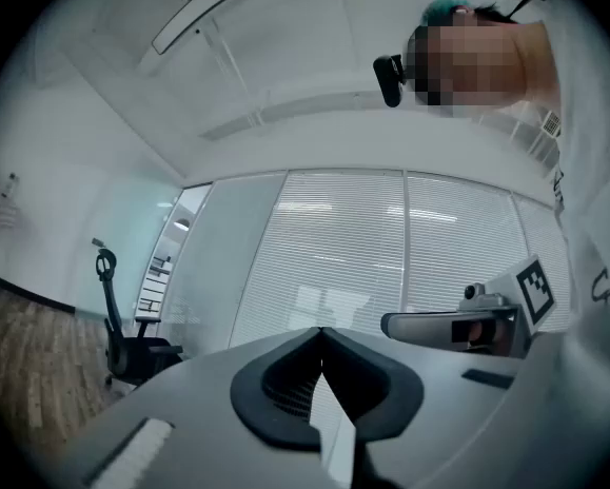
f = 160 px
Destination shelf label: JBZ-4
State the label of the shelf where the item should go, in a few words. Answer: Shelf JBZ-4
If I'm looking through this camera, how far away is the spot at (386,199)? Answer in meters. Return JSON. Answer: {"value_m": 1.118}
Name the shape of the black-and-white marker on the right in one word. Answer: Square
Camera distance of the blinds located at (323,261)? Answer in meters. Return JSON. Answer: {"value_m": 1.077}
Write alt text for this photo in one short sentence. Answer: A wide-angle view from a gripper in a bright office, with a person leaning in from the right.
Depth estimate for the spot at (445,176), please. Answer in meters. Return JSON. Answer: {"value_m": 1.032}
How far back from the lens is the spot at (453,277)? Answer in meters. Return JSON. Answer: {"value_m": 0.755}
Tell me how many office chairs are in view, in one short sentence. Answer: There is one office chair in view.
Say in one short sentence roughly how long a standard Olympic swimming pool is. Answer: An Olympic swimming pool is 50 metres long.
